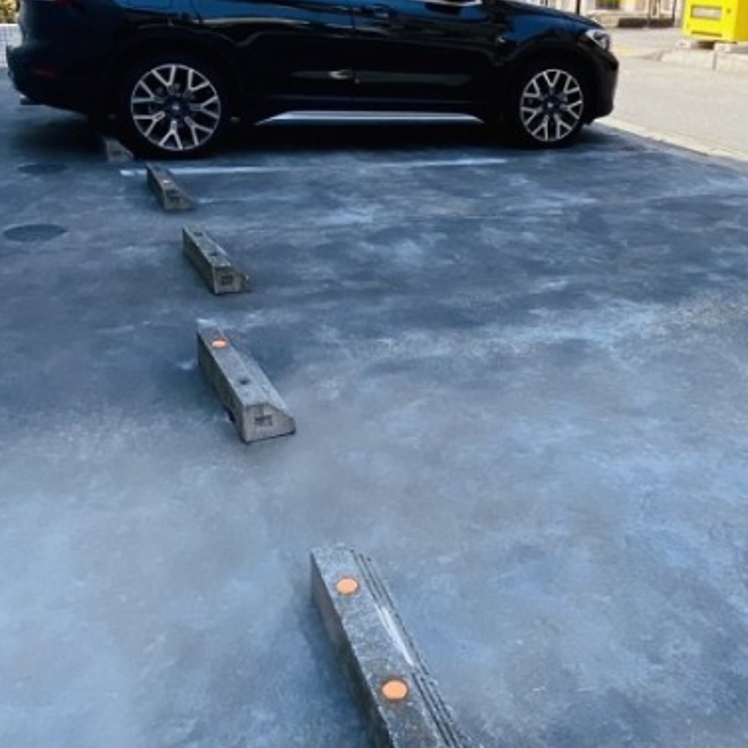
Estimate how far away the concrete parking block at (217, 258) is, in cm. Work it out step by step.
Opposite edges: (184, 227), (240, 293)
Real size ≈ 37.5 cm
Size in the image = √((240 - 184)² + (293 - 227)²) = 87 px
Focal length ≈ 990 px
Depth = focal length · real size / size in the image = 990 · 37.5 / 87 = 426.7 cm
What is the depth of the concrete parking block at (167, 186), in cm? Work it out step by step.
Opposite edges: (147, 166), (185, 212)
Real size ≈ 32.3 cm
Size in the image = √((185 - 147)² + (212 - 166)²) = 60 px
Depth = focal length · real size / size in the image = 990 · 32.3 / 60 = 532.9 cm
